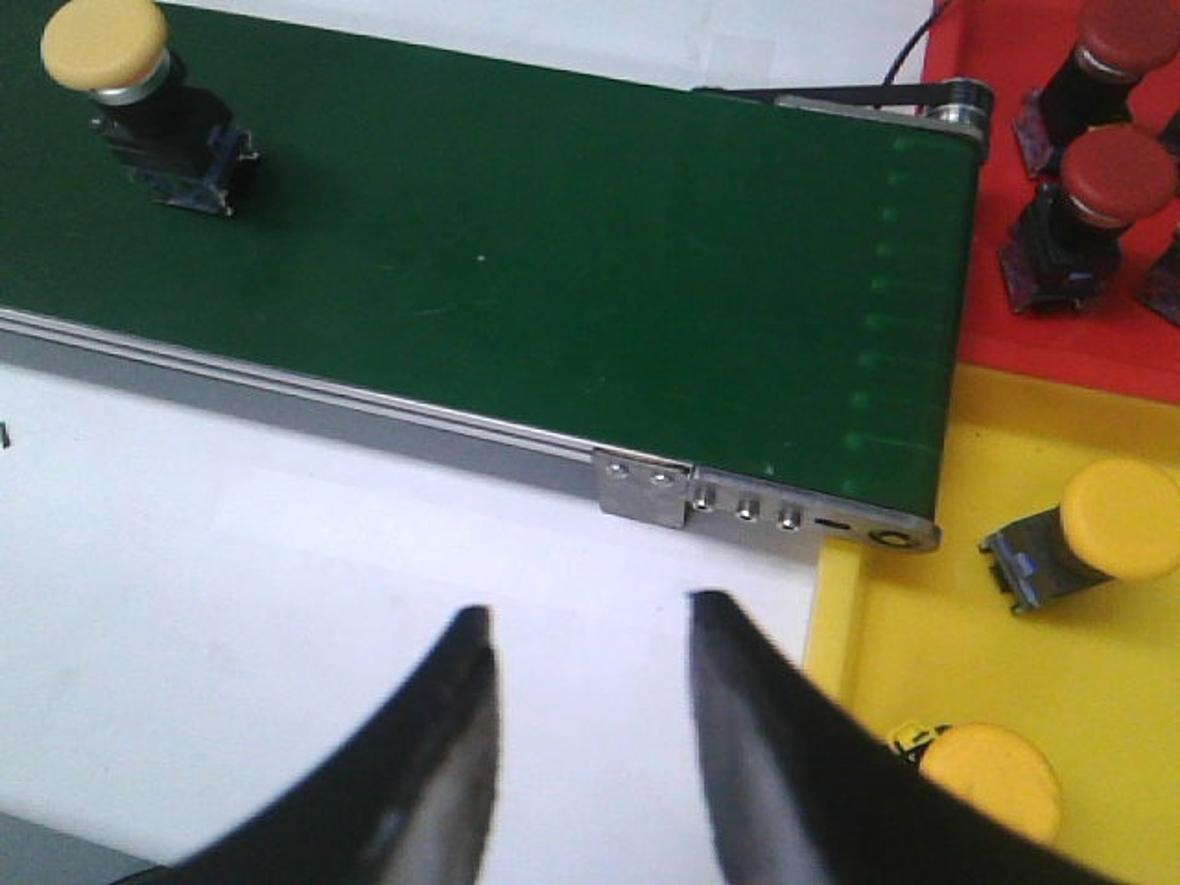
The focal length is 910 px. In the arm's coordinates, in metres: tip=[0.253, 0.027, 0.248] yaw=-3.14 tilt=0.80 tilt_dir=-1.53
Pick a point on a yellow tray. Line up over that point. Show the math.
Yellow tray: at (915, 635)
Going straight down, the gripper lands at: (630, 785)
Gap right in the image ~ 0.107 m
Gap up in the image ~ 0.050 m
Image right, in the arm's axes = (cos(yaw), sin(yaw)) = (cos(-3.14), sin(-3.14)) = (-1.000, -0.002)
Image up, in the arm's axes = (-sin(yaw), cos(yaw)) = (0.002, -1.000)
Move = gap right * image right + gap up * image up = 0.107 * (-1.000, -0.002) + 0.050 * (0.002, -1.000) = (-0.107, -0.050) m
New position = tip + move = (0.253, 0.027) + (-0.107, -0.050) = (0.146, -0.023) m
Length of the move = sqrt((-0.107)**2 + (-0.050)**2) = 0.118 m
Lined up to begin with (within 0.02 m)? 0.118 >= 0.02, so no
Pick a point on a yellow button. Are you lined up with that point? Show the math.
Yellow button: at (1120, 506)
Going straight down, the gripper lands at: (630, 785)
Gap right in the image ~ 0.150 m
Gap up in the image ~ 0.071 m
Image right, in the arm's axes = (cos(yaw), sin(yaw)) = (cos(-3.14), sin(-3.14)) = (-1.000, -0.002)
Image up, in the arm's axes = (-sin(yaw), cos(yaw)) = (0.002, -1.000)
Move = gap right * image right + gap up * image up = 0.150 * (-1.000, -0.002) + 0.071 * (0.002, -1.000) = (-0.150, -0.071) m
New position = tip + move = (0.253, 0.027) + (-0.150, -0.071) = (0.103, -0.044) m
Length of the move = sqrt((-0.150)**2 + (-0.071)**2) = 0.166 m
Lined up (within 0.02 m)? 0.166 >= 0.02, so no
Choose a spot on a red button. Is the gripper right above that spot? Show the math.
Red button: at (1116, 170)
Going straight down, the gripper lands at: (630, 785)
Gap right in the image ~ 0.174 m
Gap up in the image ~ 0.190 m
Image right, in the arm's axes = (cos(yaw), sin(yaw)) = (cos(-3.14), sin(-3.14)) = (-1.000, -0.002)
Image up, in the arm's axes = (-sin(yaw), cos(yaw)) = (0.002, -1.000)
Move = gap right * image right + gap up * image up = 0.174 * (-1.000, -0.002) + 0.190 * (0.002, -1.000) = (-0.174, -0.190) m
New position = tip + move = (0.253, 0.027) + (-0.174, -0.190) = (0.079, -0.163) m
Length of the move = sqrt((-0.174)**2 + (-0.190)**2) = 0.258 m
Lined up (within 0.02 m)? 0.258 >= 0.02, so no
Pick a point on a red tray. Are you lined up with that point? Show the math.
Red tray: at (1116, 345)
Going straight down, the gripper lands at: (630, 785)
Gap right in the image ~ 0.203 m
Gap up in the image ~ 0.164 m
Image right, in the arm's axes = (cos(yaw), sin(yaw)) = (cos(-3.14), sin(-3.14)) = (-1.000, -0.002)
Image up, in the arm's axes = (-sin(yaw), cos(yaw)) = (0.002, -1.000)
Move = gap right * image right + gap up * image up = 0.203 * (-1.000, -0.002) + 0.164 * (0.002, -1.000) = (-0.203, -0.164) m
New position = tip + move = (0.253, 0.027) + (-0.203, -0.164) = (0.050, -0.137) m
Length of the move = sqrt((-0.203)**2 + (-0.164)**2) = 0.261 m
Lined up (within 0.02 m)? 0.261 >= 0.02, so no
